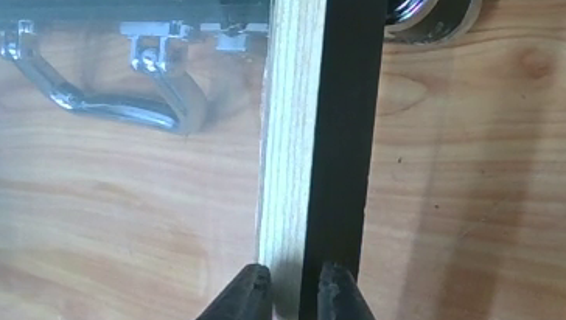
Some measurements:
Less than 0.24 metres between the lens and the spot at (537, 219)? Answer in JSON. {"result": true}
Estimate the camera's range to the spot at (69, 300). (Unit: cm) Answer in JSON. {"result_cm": 30.5}
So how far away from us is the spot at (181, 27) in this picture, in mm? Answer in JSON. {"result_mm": 207}
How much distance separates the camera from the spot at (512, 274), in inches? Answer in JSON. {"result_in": 6.5}
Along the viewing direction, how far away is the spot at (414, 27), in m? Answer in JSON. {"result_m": 0.154}
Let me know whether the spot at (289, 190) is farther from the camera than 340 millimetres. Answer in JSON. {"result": false}
